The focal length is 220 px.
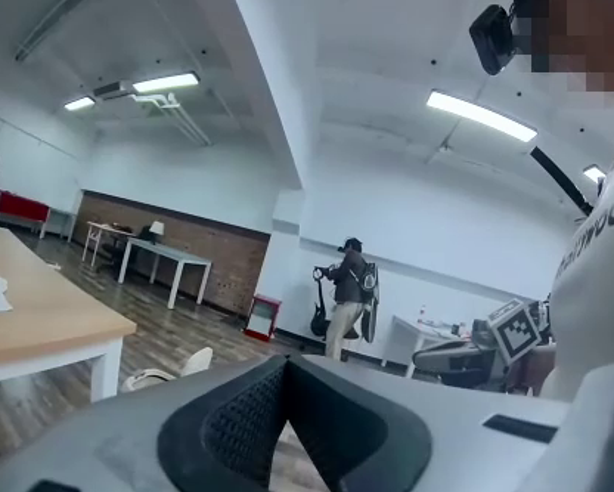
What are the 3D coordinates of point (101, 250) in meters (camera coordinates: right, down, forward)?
(-4.236, 0.084, 3.553)

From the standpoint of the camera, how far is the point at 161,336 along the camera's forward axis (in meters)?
1.86

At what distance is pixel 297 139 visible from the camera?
7.624 feet

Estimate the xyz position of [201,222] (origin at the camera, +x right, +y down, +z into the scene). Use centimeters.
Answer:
(-185.5, -42.4, 368.2)

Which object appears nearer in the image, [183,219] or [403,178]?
[403,178]

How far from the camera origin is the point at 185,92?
115.82 inches

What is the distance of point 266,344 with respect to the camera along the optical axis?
265.1cm

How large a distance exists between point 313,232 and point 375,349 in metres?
1.94

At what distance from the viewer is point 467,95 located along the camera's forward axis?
81.84 inches

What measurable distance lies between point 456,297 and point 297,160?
2.96 meters

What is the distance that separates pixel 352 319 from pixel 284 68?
2483 millimetres

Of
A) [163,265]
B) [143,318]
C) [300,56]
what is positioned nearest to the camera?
[300,56]

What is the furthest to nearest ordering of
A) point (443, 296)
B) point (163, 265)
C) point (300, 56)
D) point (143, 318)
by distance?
point (163, 265)
point (443, 296)
point (143, 318)
point (300, 56)

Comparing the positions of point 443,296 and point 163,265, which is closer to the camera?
point 443,296

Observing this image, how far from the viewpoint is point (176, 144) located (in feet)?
12.70

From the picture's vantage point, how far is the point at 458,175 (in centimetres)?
319.4

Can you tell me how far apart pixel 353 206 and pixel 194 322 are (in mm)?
2738

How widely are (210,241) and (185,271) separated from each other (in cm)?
71.1

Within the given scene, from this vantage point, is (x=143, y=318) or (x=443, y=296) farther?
(x=443, y=296)

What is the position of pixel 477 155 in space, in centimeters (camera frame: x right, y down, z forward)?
(258.4, -134.2, 287.0)

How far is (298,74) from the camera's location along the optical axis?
183.2cm

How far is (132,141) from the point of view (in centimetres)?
405.0

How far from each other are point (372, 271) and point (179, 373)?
2148 millimetres
